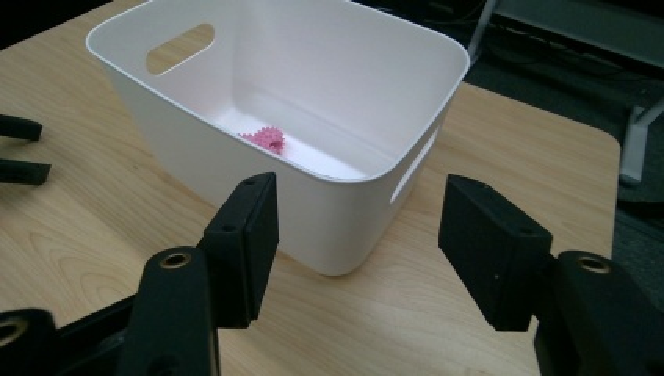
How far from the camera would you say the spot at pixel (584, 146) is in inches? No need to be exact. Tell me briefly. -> Maybe 16 inches.
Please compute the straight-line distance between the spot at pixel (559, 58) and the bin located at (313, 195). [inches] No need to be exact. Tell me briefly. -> It comes to 78 inches.
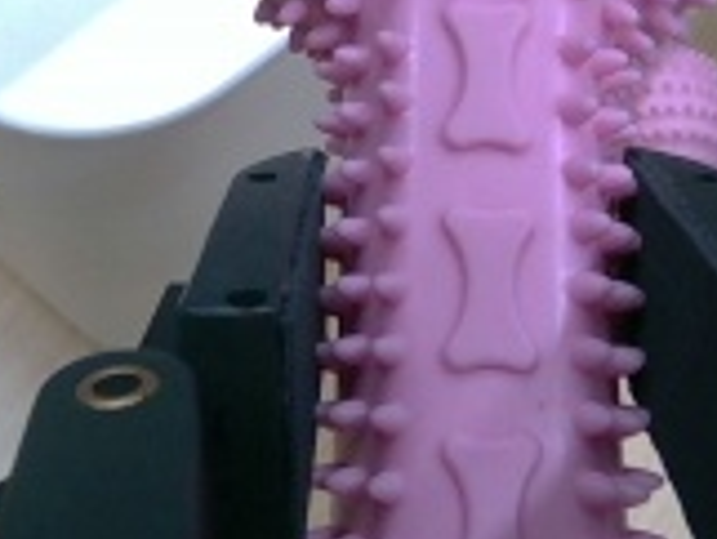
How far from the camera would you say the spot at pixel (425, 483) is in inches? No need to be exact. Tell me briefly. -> Maybe 3 inches.
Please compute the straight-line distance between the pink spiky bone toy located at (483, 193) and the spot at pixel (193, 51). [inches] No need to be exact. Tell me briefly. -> It comes to 11 inches.
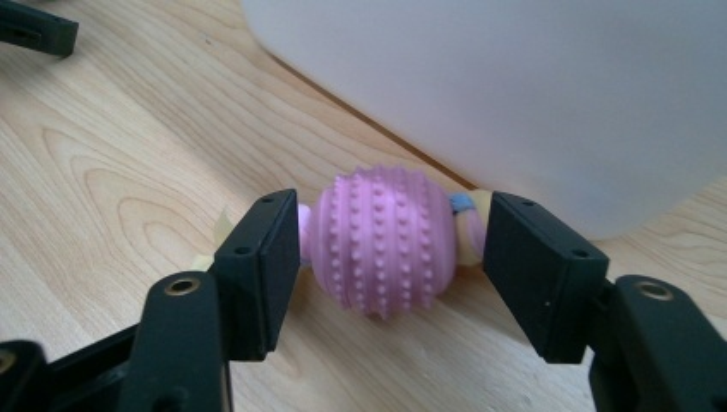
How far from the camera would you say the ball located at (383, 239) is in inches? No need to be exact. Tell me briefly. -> Maybe 5 inches.
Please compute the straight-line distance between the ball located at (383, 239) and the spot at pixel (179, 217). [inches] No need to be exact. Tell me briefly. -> It comes to 4 inches.
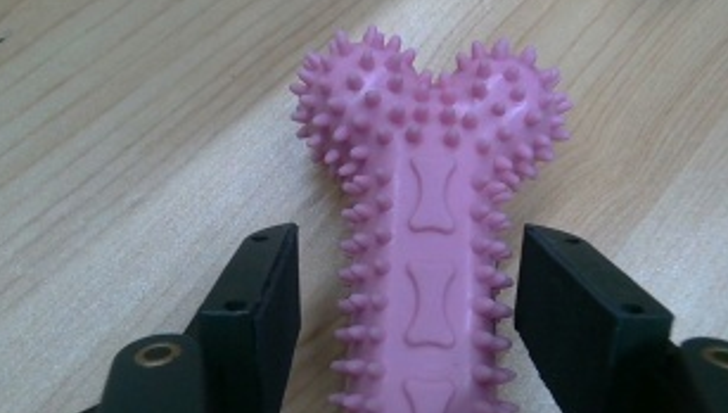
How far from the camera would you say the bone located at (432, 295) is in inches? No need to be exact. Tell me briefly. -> Maybe 3 inches.
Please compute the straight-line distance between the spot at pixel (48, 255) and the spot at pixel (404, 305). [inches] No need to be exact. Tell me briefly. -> It comes to 4 inches.
